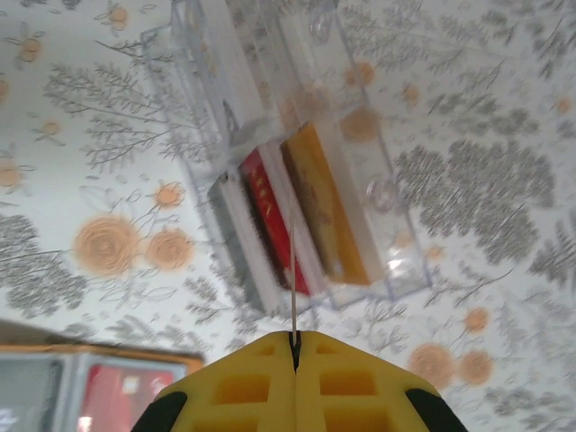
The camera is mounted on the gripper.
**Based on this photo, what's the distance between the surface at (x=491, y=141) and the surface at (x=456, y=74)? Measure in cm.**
Close to 6.4 centimetres.

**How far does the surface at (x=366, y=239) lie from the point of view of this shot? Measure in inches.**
Its depth is about 6.7 inches.

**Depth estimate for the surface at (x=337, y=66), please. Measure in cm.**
That's 27.5 centimetres.

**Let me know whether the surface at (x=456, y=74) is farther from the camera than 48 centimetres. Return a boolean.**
False

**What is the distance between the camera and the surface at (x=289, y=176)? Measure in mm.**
The surface at (x=289, y=176) sits about 201 millimetres away.

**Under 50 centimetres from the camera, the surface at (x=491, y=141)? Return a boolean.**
True

